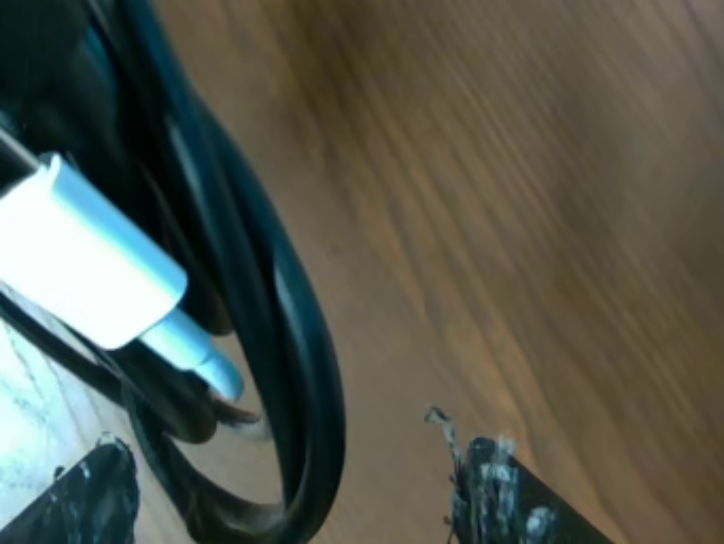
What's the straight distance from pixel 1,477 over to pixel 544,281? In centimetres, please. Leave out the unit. 28.8
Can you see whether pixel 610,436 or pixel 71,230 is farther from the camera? pixel 610,436
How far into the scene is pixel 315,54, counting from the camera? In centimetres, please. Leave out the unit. 35.5
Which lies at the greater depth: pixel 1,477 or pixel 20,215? pixel 1,477
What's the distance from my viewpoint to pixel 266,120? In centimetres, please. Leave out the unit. 34.9
